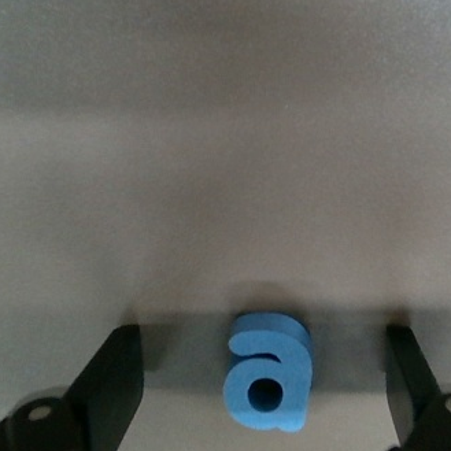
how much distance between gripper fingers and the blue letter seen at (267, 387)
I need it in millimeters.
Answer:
15 mm
